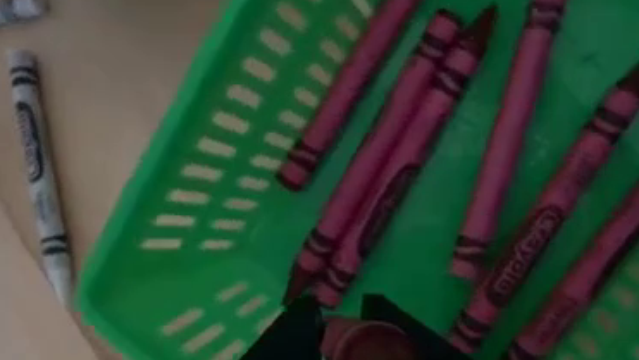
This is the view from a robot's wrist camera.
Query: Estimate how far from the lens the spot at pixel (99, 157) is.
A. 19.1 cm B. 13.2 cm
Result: A. 19.1 cm
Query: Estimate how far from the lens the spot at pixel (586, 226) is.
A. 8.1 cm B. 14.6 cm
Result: B. 14.6 cm
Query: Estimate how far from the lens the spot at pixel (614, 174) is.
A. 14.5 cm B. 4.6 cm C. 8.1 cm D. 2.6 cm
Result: A. 14.5 cm
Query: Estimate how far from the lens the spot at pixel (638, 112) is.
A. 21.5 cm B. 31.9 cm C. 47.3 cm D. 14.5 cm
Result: D. 14.5 cm
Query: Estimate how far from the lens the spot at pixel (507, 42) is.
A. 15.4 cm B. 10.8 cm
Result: A. 15.4 cm
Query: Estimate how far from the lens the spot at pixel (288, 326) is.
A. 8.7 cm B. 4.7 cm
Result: A. 8.7 cm
